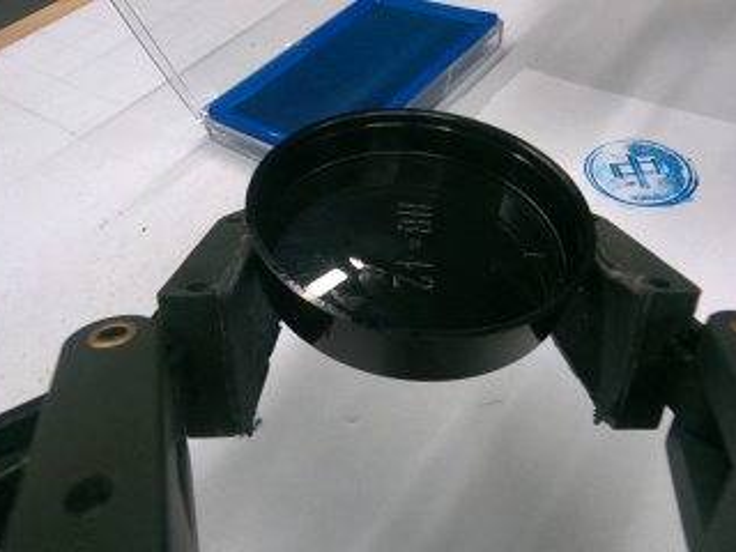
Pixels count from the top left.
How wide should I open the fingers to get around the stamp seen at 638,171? 0.040 m
